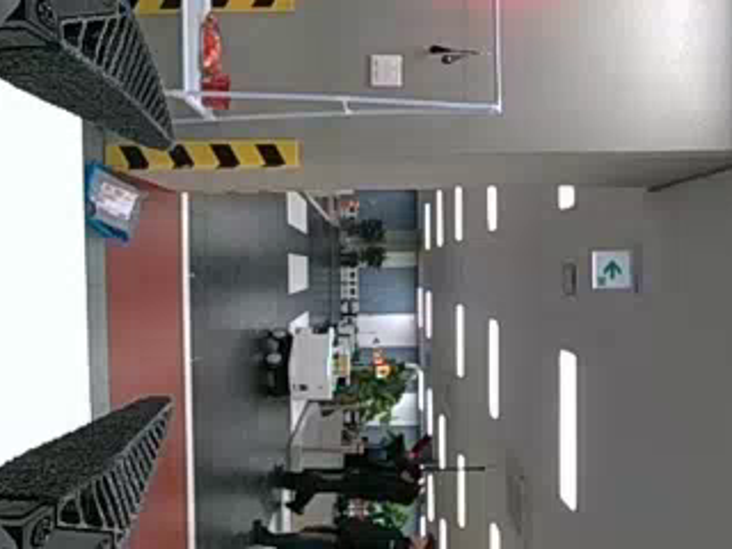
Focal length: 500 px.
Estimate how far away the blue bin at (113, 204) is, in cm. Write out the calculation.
Real size ≈ 25.3 cm
Edge pixels: (113, 174), (113, 239)
Size in pixels = 239 - 174 = 65 px
Depth = focal length * real size / size in pixels = 500 * 25.3 / 65 = 194.6 cm
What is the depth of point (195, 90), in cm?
163.9
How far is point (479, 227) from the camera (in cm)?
718.4
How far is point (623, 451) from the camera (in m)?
3.14
